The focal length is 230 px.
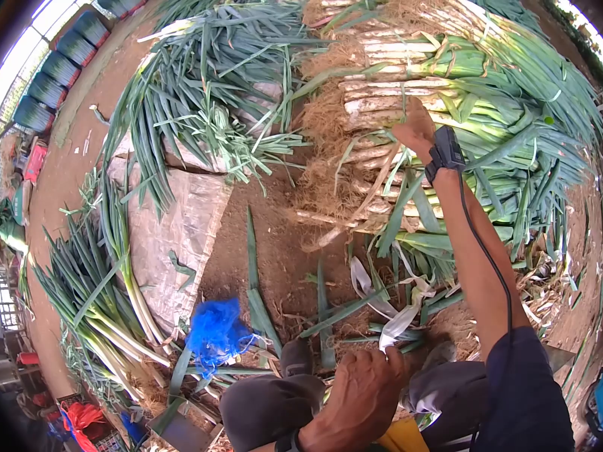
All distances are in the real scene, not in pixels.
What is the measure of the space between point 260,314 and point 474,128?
2.471ft

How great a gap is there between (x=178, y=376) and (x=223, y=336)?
0.273 metres

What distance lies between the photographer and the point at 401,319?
0.601m

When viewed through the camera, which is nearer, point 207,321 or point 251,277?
point 207,321

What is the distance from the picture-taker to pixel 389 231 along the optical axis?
0.575 m

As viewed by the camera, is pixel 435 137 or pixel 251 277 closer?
pixel 435 137

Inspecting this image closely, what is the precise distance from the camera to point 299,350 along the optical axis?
60.4cm

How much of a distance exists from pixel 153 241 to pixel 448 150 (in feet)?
2.972

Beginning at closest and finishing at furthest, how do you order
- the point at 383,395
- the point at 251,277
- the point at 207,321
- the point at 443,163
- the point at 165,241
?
the point at 383,395
the point at 443,163
the point at 207,321
the point at 251,277
the point at 165,241

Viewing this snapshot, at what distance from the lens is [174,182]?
75.6 centimetres

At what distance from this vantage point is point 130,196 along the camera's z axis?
2.439 feet

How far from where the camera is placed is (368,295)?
0.629 metres

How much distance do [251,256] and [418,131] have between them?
21.85 inches

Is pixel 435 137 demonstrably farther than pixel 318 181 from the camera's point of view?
No

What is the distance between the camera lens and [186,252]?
71.1cm

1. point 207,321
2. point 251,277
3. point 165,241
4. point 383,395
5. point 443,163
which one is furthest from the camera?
point 165,241

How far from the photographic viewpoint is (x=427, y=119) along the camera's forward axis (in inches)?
13.63

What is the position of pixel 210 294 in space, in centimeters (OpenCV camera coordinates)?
(-30.0, 22.3, 69.7)

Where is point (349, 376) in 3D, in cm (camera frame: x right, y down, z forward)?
(4.9, 16.0, 20.4)

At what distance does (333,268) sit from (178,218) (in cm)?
55.5

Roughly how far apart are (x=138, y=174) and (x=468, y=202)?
1110 millimetres

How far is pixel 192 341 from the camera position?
0.634 meters

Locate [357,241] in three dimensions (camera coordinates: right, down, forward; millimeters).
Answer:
(165, 45, 669)
